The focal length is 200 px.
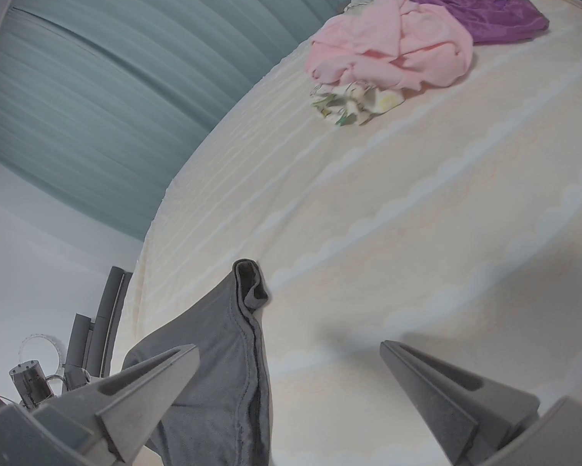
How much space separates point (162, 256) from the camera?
0.553 meters

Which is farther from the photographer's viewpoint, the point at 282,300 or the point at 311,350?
the point at 282,300

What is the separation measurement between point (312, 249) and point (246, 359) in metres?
0.117

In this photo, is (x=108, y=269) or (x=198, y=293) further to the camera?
(x=108, y=269)

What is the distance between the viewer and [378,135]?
189 millimetres

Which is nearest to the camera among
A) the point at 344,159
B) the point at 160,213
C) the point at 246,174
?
the point at 344,159

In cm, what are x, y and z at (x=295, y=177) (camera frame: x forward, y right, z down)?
(25.0, 0.6, -7.1)

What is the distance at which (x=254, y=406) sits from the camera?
0.428ft

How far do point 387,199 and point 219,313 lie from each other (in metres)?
0.203

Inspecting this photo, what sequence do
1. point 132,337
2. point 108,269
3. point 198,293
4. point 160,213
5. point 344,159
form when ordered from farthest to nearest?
point 108,269 → point 160,213 → point 132,337 → point 198,293 → point 344,159

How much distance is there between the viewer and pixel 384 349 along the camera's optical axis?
0.083 meters

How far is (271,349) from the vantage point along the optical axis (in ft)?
0.514

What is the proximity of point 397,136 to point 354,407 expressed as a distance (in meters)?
0.225

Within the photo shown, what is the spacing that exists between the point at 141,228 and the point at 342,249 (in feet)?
8.553

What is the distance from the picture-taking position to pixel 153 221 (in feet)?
3.549

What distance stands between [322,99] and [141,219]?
2.429 metres

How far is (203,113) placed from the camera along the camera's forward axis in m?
1.310

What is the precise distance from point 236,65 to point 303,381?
5.345 ft

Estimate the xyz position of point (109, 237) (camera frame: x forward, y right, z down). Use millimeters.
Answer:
(1823, -2127, 12)

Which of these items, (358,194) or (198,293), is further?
(198,293)

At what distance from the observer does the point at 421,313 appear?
102 millimetres

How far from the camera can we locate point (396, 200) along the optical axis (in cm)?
14.7

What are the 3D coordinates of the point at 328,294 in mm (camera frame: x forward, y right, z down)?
(149, 29, 47)
